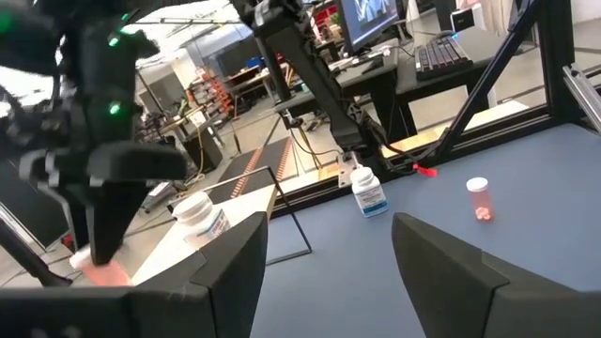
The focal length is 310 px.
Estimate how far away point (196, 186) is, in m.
3.975
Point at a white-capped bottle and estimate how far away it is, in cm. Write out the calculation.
Pixel: (203, 223)
Edge pixels: (181, 230), (218, 206)
Apparent size = sqrt((218 - 181)**2 + (230 - 206)**2) = 44 px
True size ~ 4.6 cm
Distance = focal length * true size / apparent size = 310 * 4.6 / 44 = 32.4 cm
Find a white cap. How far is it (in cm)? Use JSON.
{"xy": [476, 184], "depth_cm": 42.5}
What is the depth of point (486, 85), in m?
0.547
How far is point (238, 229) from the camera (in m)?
0.089
